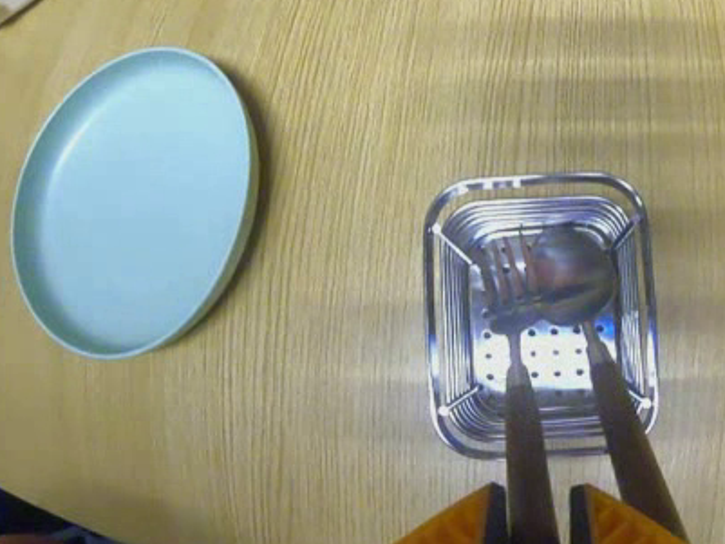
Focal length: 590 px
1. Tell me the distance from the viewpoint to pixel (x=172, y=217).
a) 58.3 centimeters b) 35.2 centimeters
b)
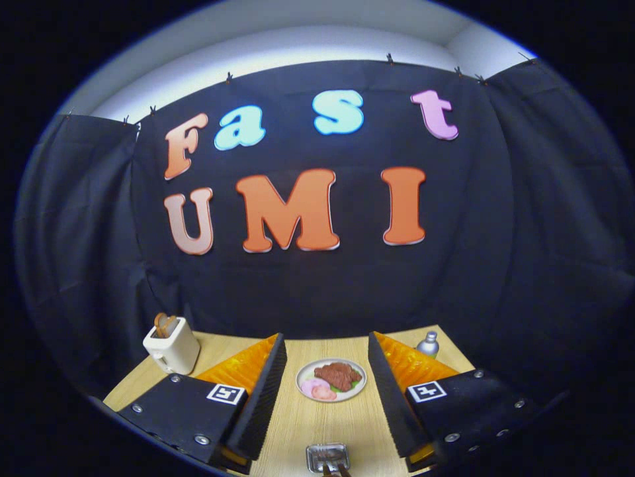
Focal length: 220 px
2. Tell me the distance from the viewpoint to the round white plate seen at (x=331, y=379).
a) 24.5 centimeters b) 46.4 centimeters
b)
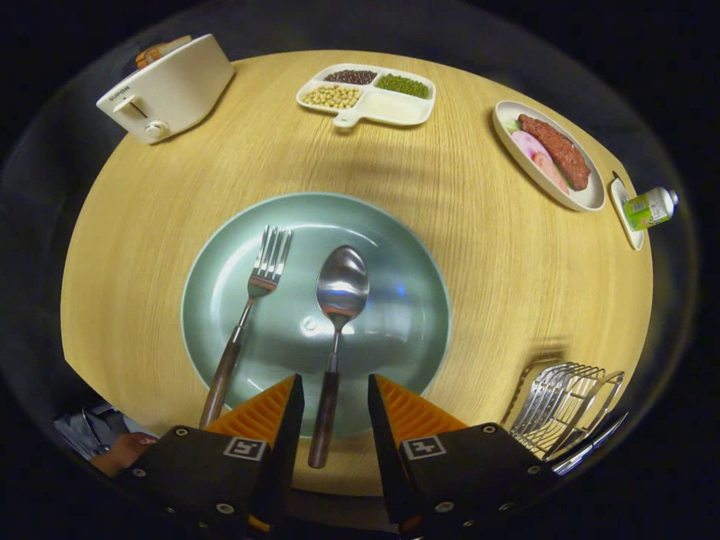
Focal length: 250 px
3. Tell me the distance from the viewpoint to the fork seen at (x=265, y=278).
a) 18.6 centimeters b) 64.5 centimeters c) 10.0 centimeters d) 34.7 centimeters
a)
